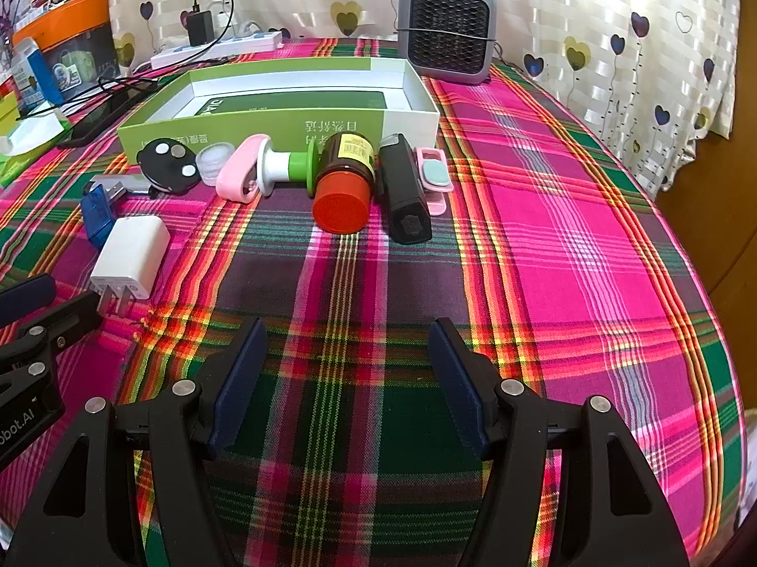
Input: Judging by the image, how wide do you think the object at (402,190) is? I need it in m. No need to be exact.
Output: Approx. 0.02 m
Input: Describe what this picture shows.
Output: A black robot gripper reaches over a table with a bright plaid cloth, where a green and white box, a small brown bottle with a red cap, a white plug adapter and other small items sit in front of a heart-patterned curtain.
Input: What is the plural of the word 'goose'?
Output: The plural of 'goose' is 'geese'.
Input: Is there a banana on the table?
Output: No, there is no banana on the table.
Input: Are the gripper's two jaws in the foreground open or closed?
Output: Open, with a gap between them.
Input: Which is the more distant of the grey fan heater at (444,30) and the object at (402,190)?
Output: The grey fan heater
Input: Does the width of the red lid at (342,190) exceed 0.05 m?
Output: No
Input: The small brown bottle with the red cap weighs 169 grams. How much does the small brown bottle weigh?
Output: The small brown bottle weighs 169 grams.
